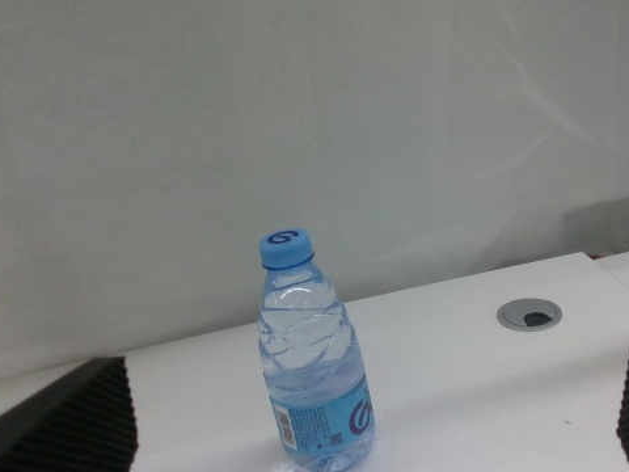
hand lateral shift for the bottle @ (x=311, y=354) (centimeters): left 4
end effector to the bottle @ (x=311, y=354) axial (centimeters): 22
